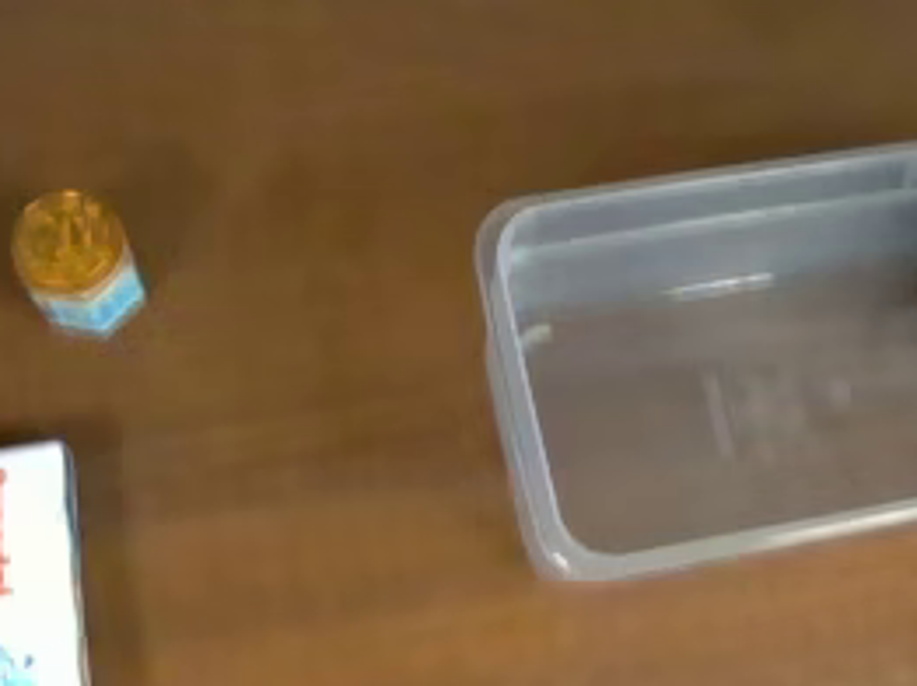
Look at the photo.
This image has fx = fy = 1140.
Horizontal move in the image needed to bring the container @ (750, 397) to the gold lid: left.
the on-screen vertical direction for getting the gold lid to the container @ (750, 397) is down
